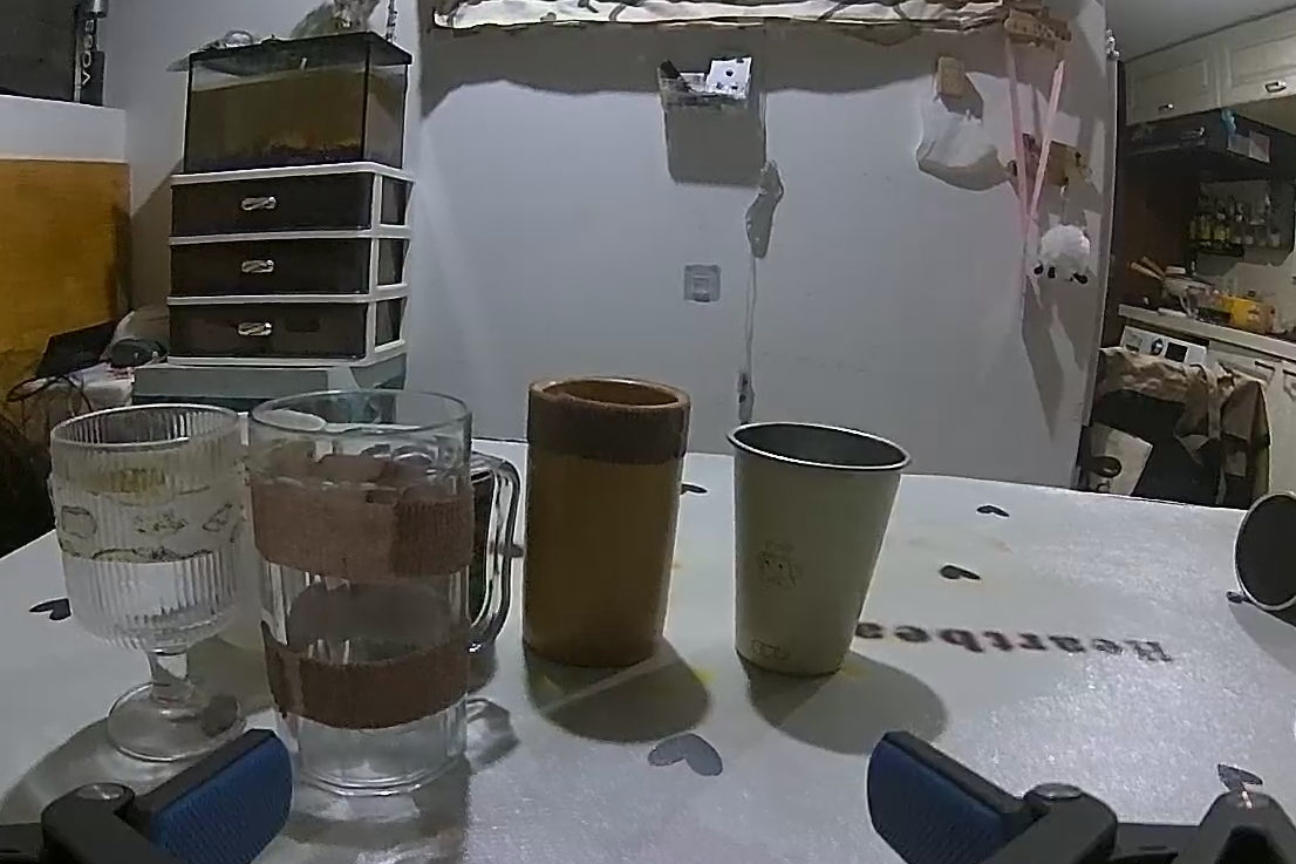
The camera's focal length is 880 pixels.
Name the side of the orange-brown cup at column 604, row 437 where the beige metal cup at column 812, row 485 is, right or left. right
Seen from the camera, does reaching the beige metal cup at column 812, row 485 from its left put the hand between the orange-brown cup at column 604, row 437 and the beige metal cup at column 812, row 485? yes
